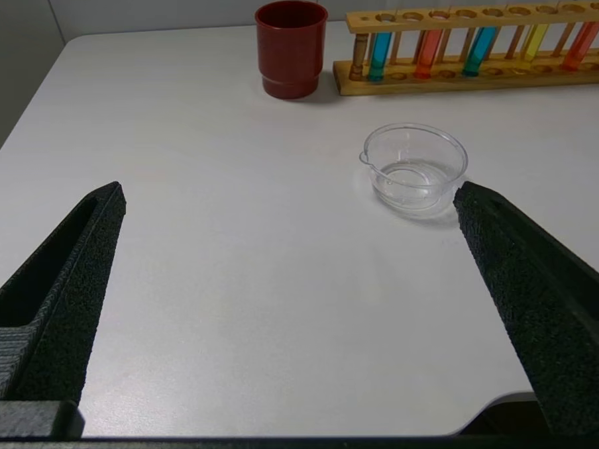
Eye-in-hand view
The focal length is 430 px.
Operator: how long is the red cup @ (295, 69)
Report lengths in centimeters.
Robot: 11.6
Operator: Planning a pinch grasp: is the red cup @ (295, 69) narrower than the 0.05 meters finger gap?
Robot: no
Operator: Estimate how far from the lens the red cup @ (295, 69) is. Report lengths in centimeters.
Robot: 48.7
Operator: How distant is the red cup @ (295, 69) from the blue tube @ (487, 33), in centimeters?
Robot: 21.5
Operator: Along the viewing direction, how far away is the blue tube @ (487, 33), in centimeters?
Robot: 47.0
